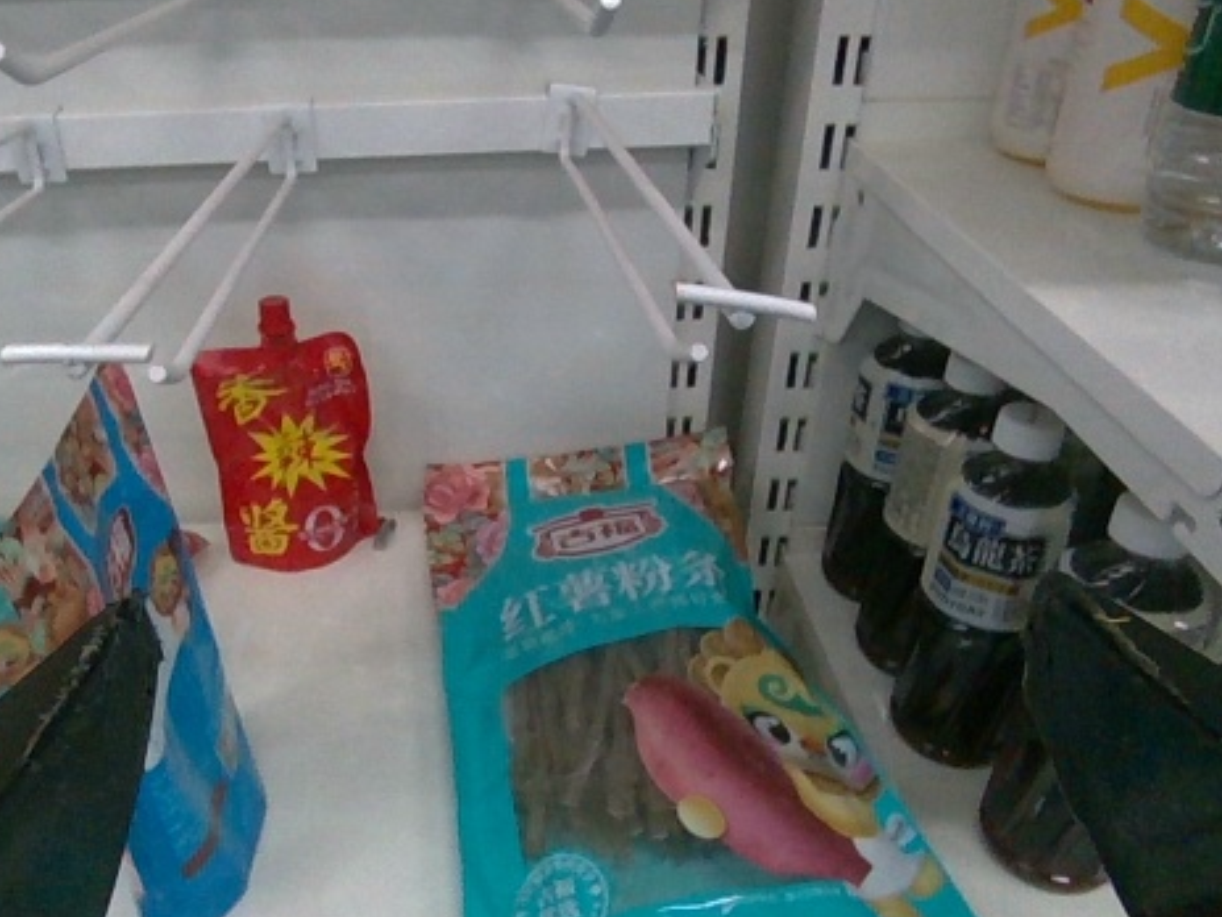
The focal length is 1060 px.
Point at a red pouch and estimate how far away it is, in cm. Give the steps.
Pixel: (288, 404)
Opposite edges: (210, 450), (370, 415)
Apparent size = √((370 − 210)² + (450 − 415)²) = 164 px
True size ≈ 9.4 cm
Distance from the camera = focal length × true size / apparent size = 1060 × 9.4 / 164 = 60.8 cm
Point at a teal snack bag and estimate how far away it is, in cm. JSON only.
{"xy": [686, 839], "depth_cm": 42.9}
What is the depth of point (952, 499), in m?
0.528
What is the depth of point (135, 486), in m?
0.422
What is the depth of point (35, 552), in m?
0.336
